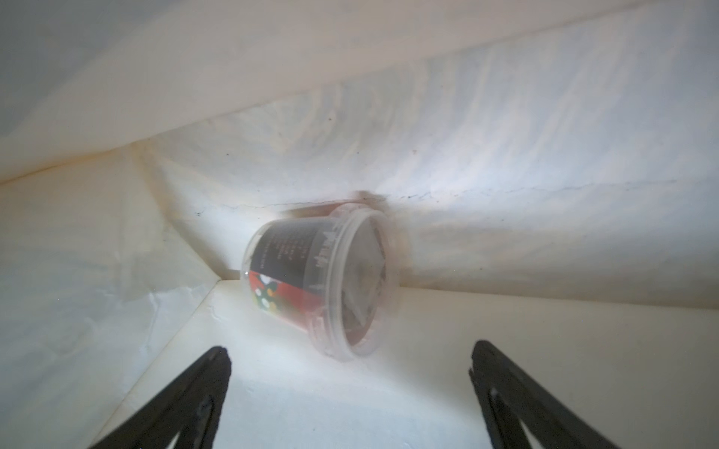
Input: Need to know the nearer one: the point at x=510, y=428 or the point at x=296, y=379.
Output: point at x=510, y=428
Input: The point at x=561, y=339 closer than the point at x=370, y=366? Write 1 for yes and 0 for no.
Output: 1
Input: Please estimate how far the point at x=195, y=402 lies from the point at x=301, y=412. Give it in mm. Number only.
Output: 122
